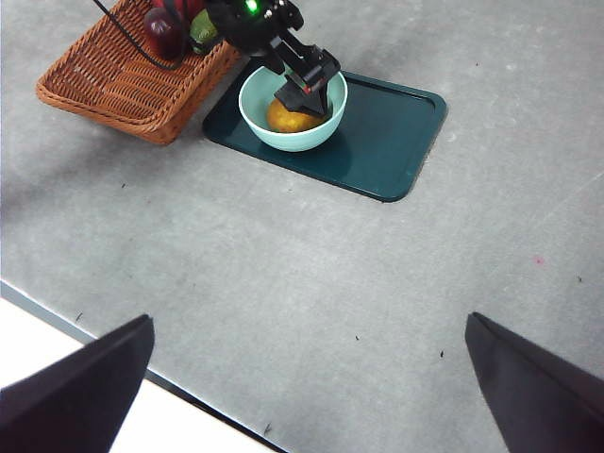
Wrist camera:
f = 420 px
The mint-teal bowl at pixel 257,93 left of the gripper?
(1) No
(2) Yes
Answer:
2
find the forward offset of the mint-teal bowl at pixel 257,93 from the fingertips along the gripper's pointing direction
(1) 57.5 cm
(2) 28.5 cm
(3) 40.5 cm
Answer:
3
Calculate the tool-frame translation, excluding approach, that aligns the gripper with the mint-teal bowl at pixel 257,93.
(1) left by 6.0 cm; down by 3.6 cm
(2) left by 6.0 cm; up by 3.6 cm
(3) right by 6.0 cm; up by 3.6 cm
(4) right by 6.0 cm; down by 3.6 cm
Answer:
2
